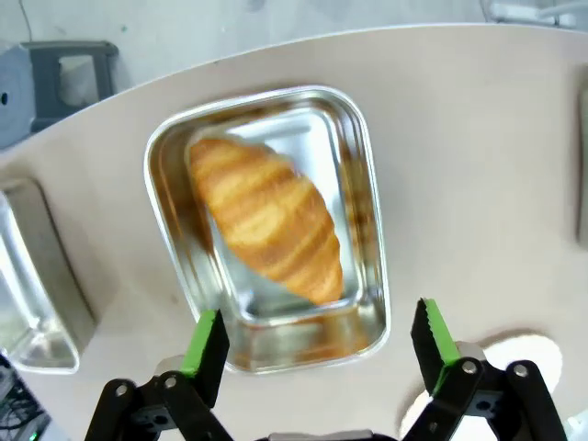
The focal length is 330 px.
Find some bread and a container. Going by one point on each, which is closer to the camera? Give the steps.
Bread: pixel (272, 218), depth ≈ 19.6 cm
Container: pixel (310, 124), depth ≈ 21.9 cm
Comparison: 19.6 < 21.9
Closer: bread
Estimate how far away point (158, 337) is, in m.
0.29
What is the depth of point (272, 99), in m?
0.17
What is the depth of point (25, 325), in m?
0.28
